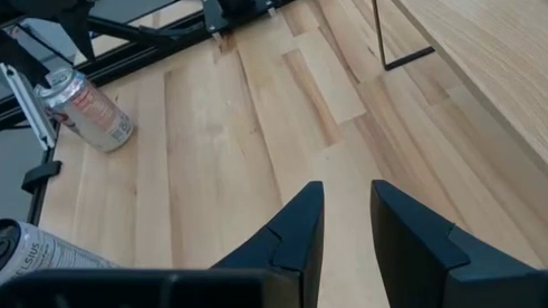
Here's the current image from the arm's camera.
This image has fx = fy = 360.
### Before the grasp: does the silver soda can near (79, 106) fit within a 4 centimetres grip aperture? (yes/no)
no

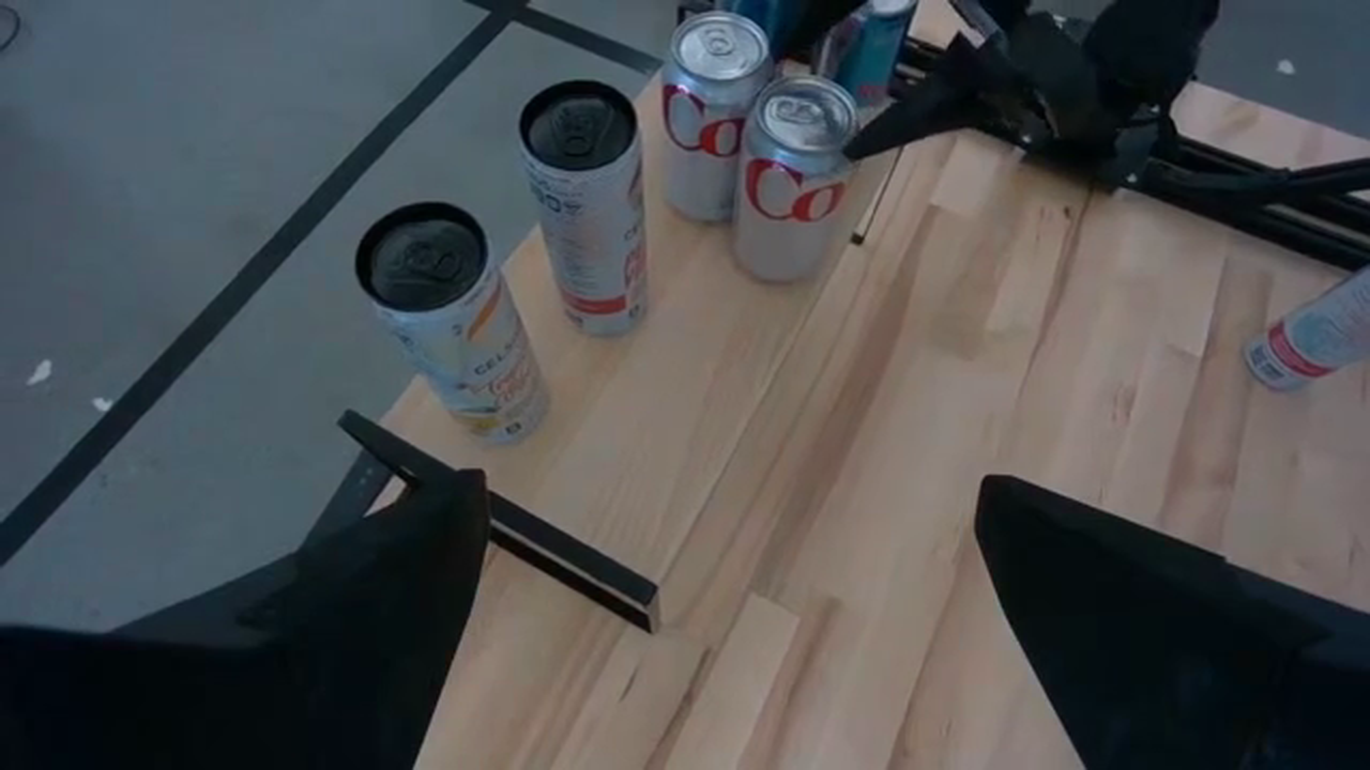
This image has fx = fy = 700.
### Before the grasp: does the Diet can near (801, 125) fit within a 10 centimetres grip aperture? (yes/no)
yes

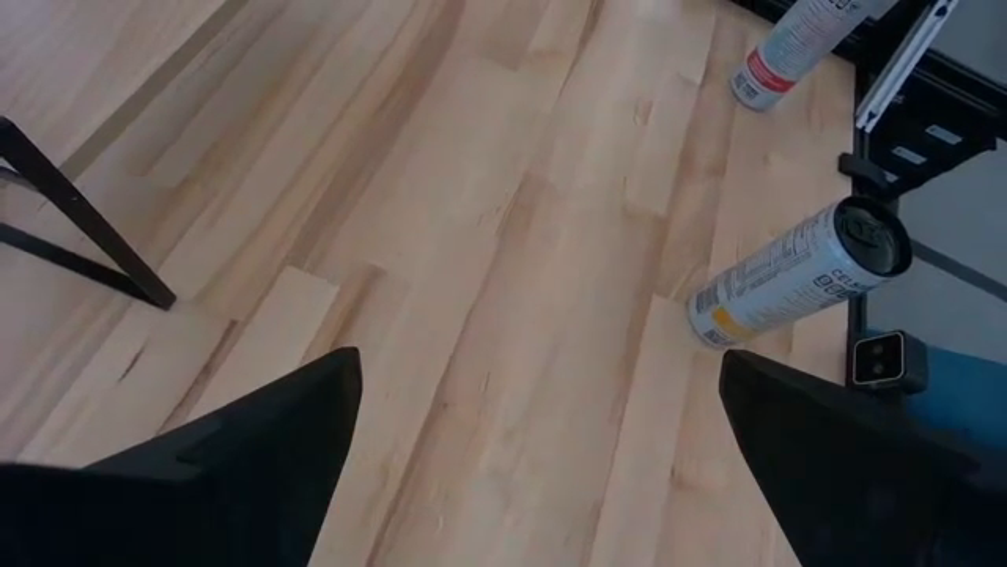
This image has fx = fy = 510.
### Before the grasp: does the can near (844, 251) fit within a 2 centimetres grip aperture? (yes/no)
no

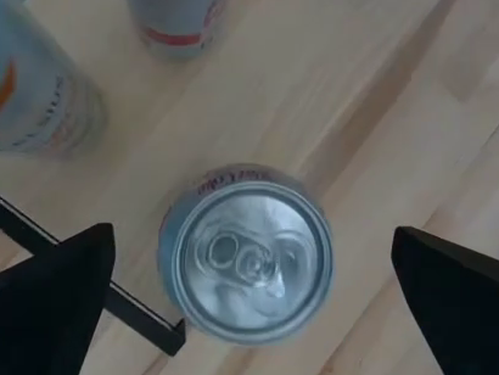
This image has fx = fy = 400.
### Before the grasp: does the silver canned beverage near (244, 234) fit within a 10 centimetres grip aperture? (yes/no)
yes

